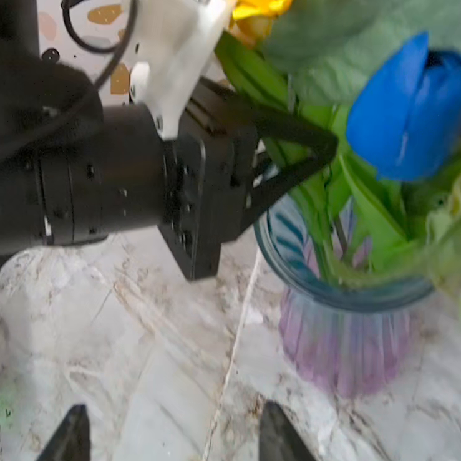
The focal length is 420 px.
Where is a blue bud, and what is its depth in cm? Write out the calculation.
Position in the image: (410, 110)
Endpoints: (368, 81), (456, 140)
Apparent size = √((456 - 368)² + (140 - 81)²) = 106 px
Actual size ≈ 3.2 cm
Distance = focal length · actual size / apparent size = 420 · 3.2 / 106 = 12.7 cm
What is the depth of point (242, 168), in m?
0.171
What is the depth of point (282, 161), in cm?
22.9
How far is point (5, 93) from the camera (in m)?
0.114
